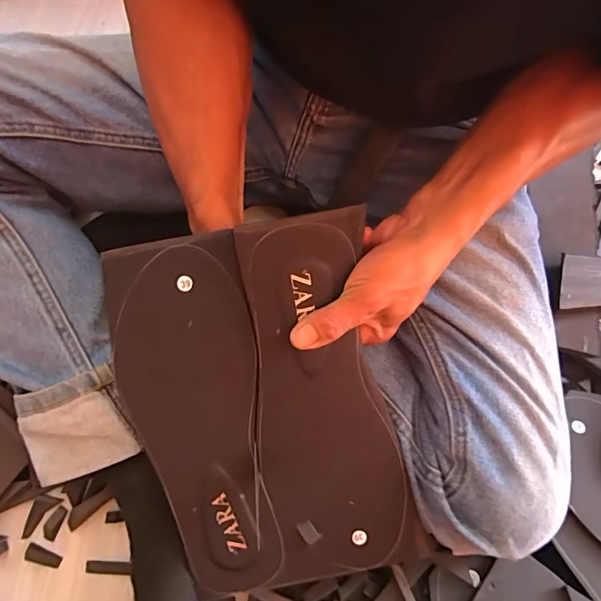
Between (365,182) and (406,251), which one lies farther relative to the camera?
(365,182)

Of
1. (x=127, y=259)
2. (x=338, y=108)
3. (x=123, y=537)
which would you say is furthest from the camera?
(x=123, y=537)

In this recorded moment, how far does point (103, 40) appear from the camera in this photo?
14.45 inches

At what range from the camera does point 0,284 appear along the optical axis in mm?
338

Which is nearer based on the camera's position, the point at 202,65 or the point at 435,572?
the point at 202,65

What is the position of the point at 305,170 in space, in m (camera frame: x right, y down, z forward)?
(0.006, -0.117, 0.374)

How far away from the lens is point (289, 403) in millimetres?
297

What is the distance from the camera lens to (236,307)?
295 millimetres

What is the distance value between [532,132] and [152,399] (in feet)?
1.048

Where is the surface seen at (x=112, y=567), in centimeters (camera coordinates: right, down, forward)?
(-16.1, 23.2, 37.7)

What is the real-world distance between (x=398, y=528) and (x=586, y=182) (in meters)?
0.420

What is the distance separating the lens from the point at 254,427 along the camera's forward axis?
0.991 feet

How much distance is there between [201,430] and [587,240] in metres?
0.424

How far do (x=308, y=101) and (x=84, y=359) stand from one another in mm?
278

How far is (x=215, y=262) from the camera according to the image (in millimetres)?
292

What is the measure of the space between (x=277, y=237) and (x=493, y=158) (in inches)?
6.14

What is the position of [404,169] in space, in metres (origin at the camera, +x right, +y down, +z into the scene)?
(0.091, -0.113, 0.353)

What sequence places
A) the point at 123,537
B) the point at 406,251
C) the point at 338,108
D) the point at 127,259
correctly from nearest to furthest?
1. the point at 406,251
2. the point at 127,259
3. the point at 338,108
4. the point at 123,537

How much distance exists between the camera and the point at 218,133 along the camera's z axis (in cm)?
29.5

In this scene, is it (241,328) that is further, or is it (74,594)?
(74,594)

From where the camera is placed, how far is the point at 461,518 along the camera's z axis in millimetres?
273

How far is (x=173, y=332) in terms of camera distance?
29.7 centimetres

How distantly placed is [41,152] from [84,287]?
113mm
